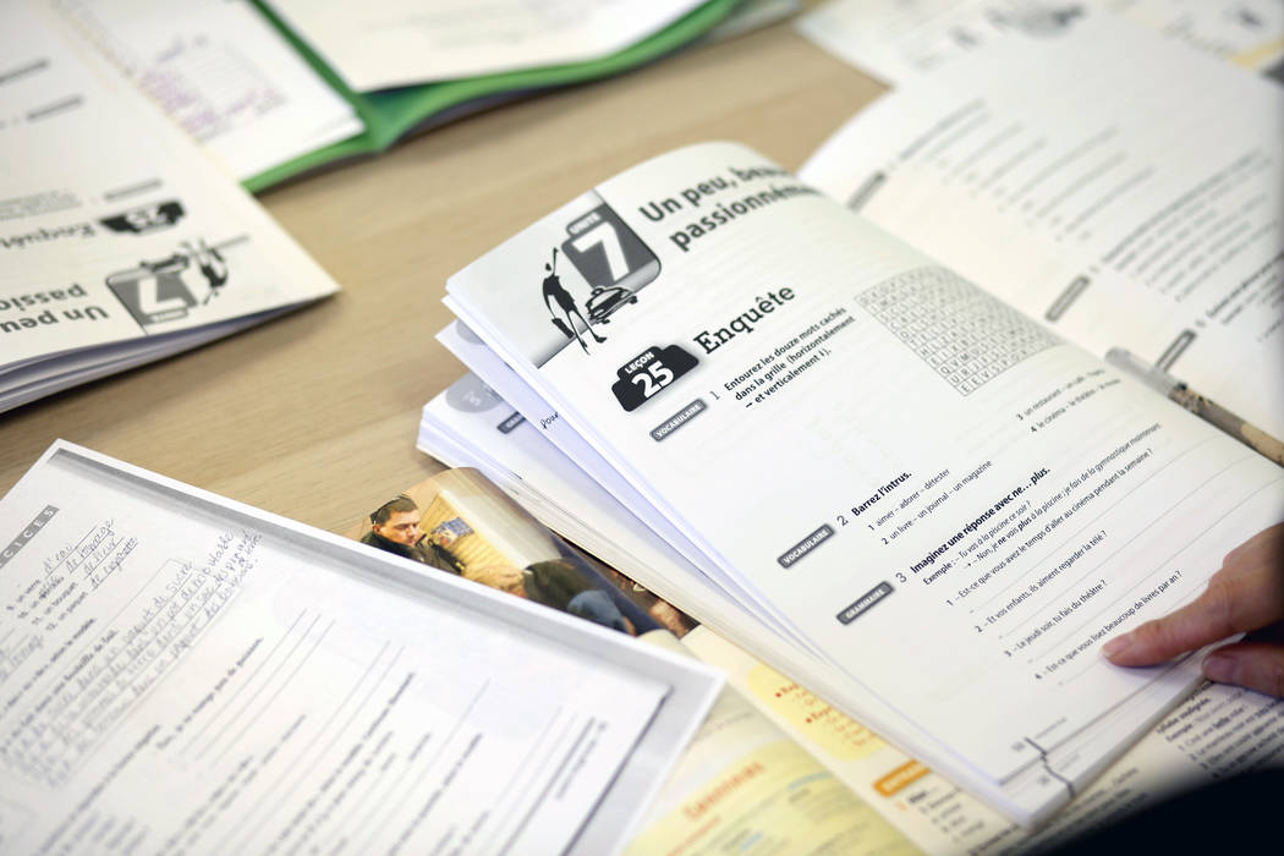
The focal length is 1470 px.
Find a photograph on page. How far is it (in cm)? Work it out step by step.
Pixel: (509, 553)
Opposite edges: (385, 501), (689, 627)
Size in the image = √((689 - 385)² + (627 - 501)²) = 329 px
Physical size ≈ 11.5 cm
Depth = focal length · physical size / size in the image = 1470 · 11.5 / 329 = 51.4 cm
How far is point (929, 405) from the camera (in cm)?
52.8
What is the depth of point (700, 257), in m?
0.553
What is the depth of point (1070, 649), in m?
0.483
